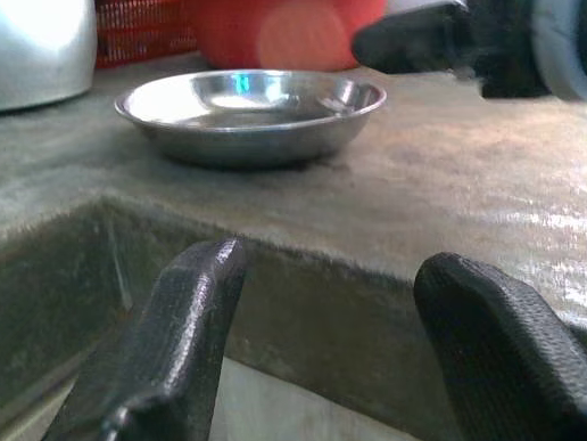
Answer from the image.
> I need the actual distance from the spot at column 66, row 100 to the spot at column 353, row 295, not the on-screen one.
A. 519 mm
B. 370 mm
B
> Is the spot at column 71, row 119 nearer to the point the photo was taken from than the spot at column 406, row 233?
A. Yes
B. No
B
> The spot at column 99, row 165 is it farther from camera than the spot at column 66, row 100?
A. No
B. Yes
A
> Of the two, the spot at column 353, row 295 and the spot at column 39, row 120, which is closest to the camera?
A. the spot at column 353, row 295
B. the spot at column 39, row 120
A
